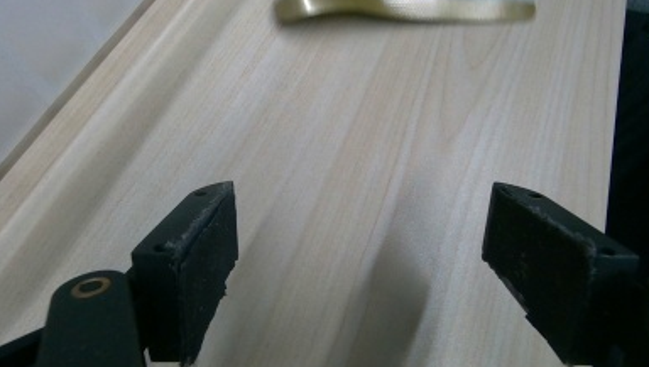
Does the gap between the lens and the surface at (x=617, y=318) exceed 10cm? (yes/no)
no

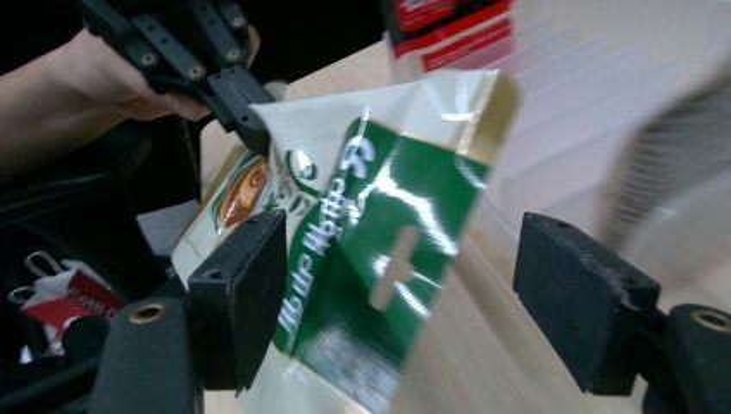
Does the gap between the lens and the surface at (x=426, y=335) exceed 12cm? (yes/no)
yes

